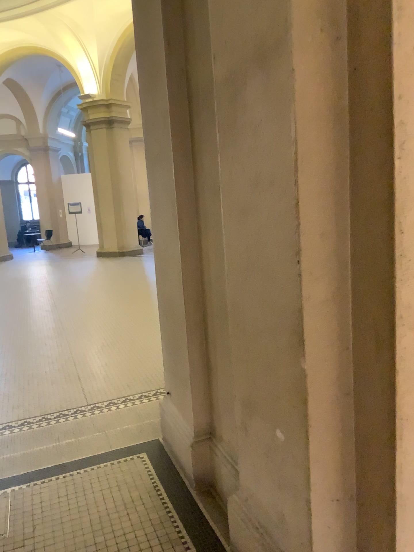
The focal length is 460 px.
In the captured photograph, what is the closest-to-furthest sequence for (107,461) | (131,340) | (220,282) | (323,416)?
1. (323,416)
2. (220,282)
3. (107,461)
4. (131,340)

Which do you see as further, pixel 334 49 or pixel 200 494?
pixel 200 494

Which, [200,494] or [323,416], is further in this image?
[200,494]

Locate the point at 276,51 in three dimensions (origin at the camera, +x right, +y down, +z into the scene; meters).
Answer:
(0.19, -0.61, 1.28)

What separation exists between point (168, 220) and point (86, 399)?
190 centimetres

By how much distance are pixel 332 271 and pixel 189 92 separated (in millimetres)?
1272

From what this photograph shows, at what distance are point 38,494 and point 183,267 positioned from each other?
57.4 inches

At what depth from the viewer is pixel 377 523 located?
138 centimetres

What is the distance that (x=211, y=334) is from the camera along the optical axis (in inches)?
90.4

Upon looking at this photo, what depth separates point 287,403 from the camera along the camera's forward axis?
1.48 meters

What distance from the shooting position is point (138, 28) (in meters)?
2.40

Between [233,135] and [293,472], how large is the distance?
1154 mm

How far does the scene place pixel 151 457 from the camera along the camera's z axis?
8.98 ft

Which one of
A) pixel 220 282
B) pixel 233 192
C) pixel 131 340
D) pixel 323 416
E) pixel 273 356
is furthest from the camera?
pixel 131 340

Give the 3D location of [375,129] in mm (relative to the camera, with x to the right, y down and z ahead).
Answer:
(443, -368, 1200)

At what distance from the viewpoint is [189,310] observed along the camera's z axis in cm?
235

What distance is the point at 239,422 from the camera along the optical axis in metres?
1.88

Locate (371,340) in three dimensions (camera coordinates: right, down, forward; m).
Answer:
(0.47, 0.20, 1.30)

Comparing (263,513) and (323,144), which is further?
(263,513)

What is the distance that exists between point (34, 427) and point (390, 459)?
8.58ft

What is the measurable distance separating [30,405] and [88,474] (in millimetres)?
1216

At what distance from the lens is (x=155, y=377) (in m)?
4.04

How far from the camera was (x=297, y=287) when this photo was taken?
1354 millimetres
